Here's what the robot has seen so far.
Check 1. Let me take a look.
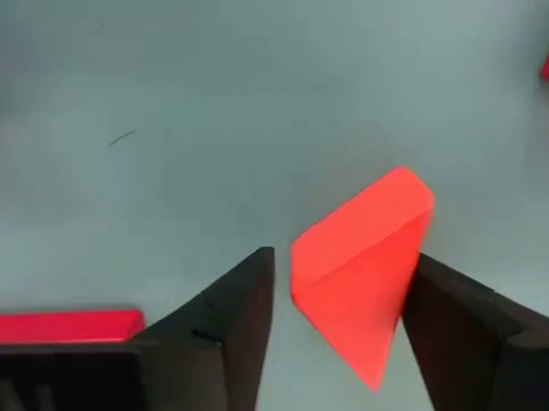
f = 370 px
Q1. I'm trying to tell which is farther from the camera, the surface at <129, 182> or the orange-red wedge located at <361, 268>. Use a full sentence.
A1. Comparing how far the surface at <129, 182> and the orange-red wedge located at <361, 268> are from the camera, the farther is the surface at <129, 182>.

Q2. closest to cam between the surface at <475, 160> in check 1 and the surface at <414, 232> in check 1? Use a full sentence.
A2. Between the surface at <475, 160> in check 1 and the surface at <414, 232> in check 1, the one closer to the camera is the surface at <414, 232> in check 1.

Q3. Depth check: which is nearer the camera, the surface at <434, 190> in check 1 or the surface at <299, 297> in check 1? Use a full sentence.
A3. Of the two, the surface at <434, 190> in check 1 and the surface at <299, 297> in check 1, the one nearest the camera is the surface at <299, 297> in check 1.

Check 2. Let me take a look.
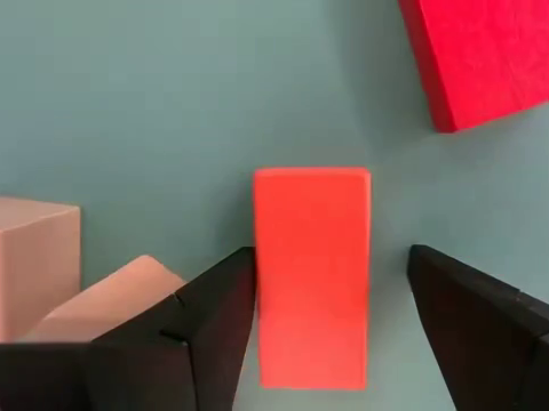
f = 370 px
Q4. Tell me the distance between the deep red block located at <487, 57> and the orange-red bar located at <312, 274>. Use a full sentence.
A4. The orange-red bar located at <312, 274> lies at a distance from the deep red block located at <487, 57> of about 7 cm.

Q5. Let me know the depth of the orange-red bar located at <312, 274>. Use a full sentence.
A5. The photo places the orange-red bar located at <312, 274> at a depth of 10 cm.

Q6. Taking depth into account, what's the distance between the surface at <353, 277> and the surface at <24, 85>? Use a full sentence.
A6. The surface at <353, 277> and the surface at <24, 85> sit about 11 cm from each other.

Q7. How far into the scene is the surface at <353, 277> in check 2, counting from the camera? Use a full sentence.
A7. The estimated depth of the surface at <353, 277> in check 2 from the camera is 10 cm.

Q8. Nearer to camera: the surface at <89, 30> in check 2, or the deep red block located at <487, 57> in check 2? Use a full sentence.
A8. Looking at the surface at <89, 30> in check 2 and the deep red block located at <487, 57> in check 2, what sits nearer the lens is the deep red block located at <487, 57> in check 2.

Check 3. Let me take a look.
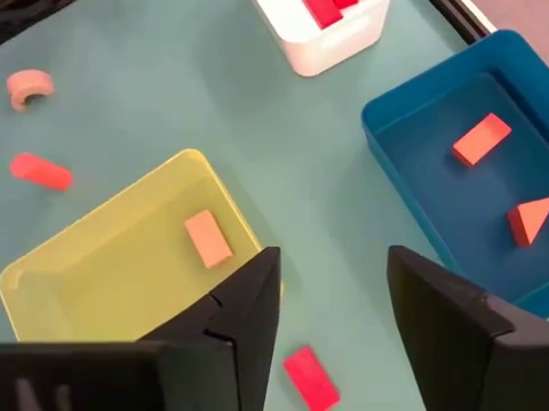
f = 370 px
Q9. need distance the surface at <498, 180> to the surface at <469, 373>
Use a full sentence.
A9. The direct distance between the surface at <498, 180> and the surface at <469, 373> works out to 40 cm.

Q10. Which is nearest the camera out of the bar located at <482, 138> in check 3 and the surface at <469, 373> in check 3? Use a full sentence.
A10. Of the bar located at <482, 138> in check 3 and the surface at <469, 373> in check 3, the shallower in depth is the surface at <469, 373> in check 3.

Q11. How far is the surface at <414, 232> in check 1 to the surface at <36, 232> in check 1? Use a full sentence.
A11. In the real scene, the surface at <414, 232> in check 1 and the surface at <36, 232> in check 1 are separated by 12 cm, point to point.

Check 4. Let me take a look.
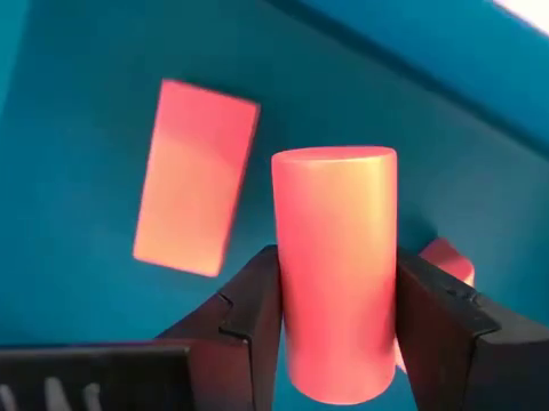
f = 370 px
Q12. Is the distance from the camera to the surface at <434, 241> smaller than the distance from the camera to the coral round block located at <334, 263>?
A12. no

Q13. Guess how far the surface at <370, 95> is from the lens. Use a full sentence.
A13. The estimated depth of the surface at <370, 95> from the camera is 14 cm.

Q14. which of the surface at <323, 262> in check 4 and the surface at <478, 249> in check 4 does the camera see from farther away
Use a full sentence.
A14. Measured from the camera, the farther of the surface at <323, 262> in check 4 and the surface at <478, 249> in check 4 is the surface at <478, 249> in check 4.

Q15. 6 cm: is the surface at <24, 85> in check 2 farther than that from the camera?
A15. yes

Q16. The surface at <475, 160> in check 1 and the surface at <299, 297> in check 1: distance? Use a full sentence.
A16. A string stretched from the surface at <475, 160> in check 1 to the surface at <299, 297> in check 1 would measure 7 cm.

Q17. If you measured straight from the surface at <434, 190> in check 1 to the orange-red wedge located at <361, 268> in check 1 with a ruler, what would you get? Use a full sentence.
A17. A string stretched from the surface at <434, 190> in check 1 to the orange-red wedge located at <361, 268> in check 1 would measure 5 cm.

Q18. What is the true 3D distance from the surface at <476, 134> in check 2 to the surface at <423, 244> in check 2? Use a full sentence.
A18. Measured point to point, the surface at <476, 134> in check 2 and the surface at <423, 244> in check 2 are 4 cm apart.

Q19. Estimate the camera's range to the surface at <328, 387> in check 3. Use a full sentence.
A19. The estimated depth of the surface at <328, 387> in check 3 from the camera is 37 cm.

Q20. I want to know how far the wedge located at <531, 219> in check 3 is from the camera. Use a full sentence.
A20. The depth at the wedge located at <531, 219> in check 3 is 35 cm.

